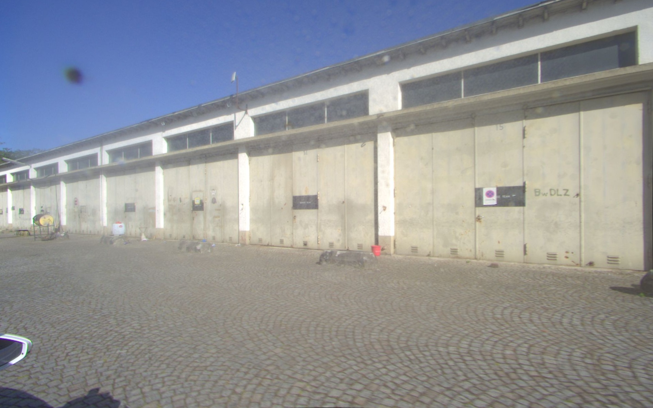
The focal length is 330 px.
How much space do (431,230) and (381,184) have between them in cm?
190

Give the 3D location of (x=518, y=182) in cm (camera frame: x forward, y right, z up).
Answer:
(800, 458, 64)

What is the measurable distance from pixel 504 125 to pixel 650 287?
4455mm

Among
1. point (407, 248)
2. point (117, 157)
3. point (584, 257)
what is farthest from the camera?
point (117, 157)

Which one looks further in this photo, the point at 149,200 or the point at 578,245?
the point at 149,200

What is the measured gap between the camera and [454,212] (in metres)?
8.78

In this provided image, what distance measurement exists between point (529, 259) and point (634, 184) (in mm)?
2459

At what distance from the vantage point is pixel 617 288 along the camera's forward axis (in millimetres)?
5622

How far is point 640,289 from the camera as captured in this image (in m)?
5.60

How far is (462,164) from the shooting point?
8680 mm

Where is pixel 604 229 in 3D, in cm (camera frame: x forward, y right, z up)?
(711, 592, -39)

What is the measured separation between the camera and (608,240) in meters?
7.07

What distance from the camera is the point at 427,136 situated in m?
9.18

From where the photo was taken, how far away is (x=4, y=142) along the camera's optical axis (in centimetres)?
6799

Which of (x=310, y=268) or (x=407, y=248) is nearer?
(x=310, y=268)

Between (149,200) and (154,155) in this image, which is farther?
(149,200)

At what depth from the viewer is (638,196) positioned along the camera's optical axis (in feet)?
22.3

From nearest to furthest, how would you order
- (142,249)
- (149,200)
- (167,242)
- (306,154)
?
(306,154)
(142,249)
(167,242)
(149,200)

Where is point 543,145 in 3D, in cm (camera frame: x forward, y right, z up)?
(770, 499, 144)

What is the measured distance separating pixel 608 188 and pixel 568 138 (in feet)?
4.23

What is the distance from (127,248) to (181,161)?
461 cm

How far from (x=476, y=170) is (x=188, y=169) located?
40.1 ft

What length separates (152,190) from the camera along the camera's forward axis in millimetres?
17040
